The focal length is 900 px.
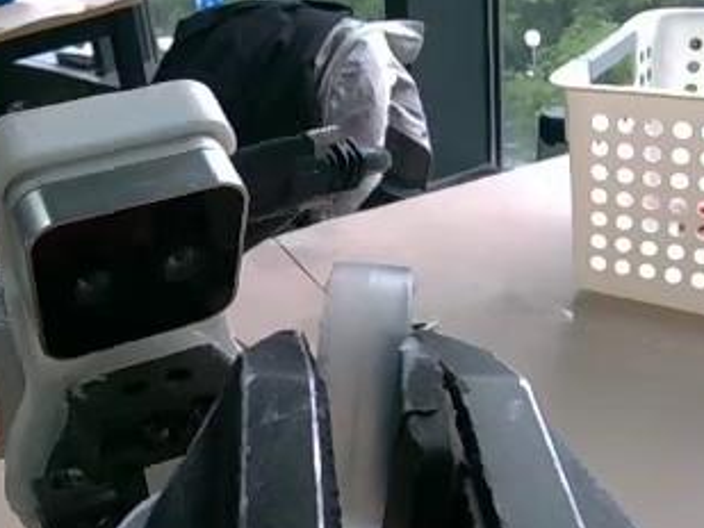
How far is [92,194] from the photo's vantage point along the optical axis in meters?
0.161

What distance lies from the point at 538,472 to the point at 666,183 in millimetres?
446

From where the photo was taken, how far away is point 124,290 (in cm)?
17.3

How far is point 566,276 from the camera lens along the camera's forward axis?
56.1cm

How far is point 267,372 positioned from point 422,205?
61.7 centimetres

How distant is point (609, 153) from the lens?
0.503 m

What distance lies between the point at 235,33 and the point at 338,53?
172 mm

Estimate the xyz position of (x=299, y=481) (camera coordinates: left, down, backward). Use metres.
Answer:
(0.004, 0.016, -0.067)

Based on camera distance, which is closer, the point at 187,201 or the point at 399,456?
the point at 399,456

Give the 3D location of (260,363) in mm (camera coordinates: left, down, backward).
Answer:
(8, 9, -81)

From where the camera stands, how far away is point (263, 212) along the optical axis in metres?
0.199

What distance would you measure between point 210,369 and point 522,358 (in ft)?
1.047

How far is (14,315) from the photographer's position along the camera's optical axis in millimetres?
182

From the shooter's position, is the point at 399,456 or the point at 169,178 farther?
the point at 169,178

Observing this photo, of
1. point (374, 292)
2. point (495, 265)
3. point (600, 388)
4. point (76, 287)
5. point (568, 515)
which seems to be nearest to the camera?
point (568, 515)

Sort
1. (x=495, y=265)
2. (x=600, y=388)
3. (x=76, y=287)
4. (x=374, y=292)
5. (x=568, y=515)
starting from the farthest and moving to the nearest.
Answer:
(x=495, y=265) > (x=600, y=388) > (x=76, y=287) > (x=374, y=292) > (x=568, y=515)

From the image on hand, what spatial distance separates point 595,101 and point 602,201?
5.5cm

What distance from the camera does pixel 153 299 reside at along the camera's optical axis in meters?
0.180

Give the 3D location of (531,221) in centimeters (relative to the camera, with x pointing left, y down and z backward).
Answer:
(-12.1, -2.7, -63.5)

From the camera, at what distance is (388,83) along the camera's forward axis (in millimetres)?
1011

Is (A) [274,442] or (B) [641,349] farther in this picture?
(B) [641,349]

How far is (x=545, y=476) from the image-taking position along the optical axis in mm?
71

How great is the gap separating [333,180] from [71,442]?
0.083 metres
